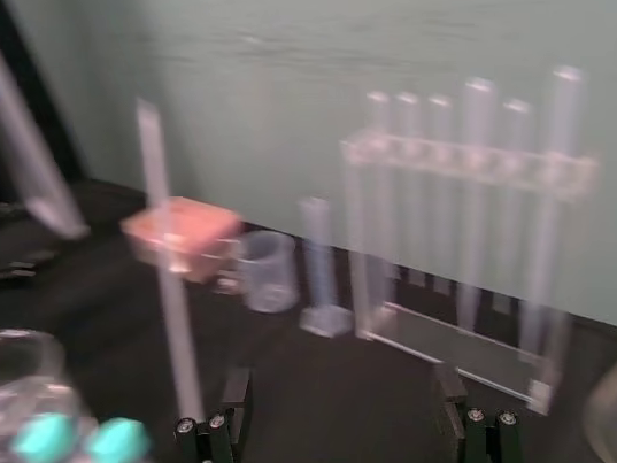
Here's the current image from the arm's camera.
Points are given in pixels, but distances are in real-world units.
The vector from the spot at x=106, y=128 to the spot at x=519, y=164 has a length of 50.3 inches.
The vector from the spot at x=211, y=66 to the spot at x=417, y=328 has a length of 28.3 inches.
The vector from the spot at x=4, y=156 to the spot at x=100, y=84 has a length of 15.7 inches.
